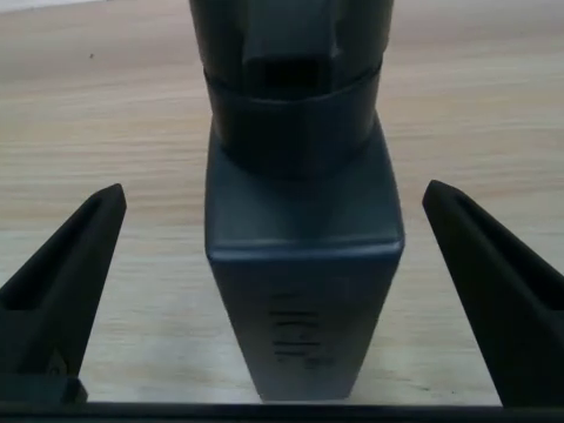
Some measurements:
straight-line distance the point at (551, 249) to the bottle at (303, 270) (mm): 159
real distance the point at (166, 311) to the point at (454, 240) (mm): 119
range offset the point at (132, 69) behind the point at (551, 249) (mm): 112
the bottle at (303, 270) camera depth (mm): 70
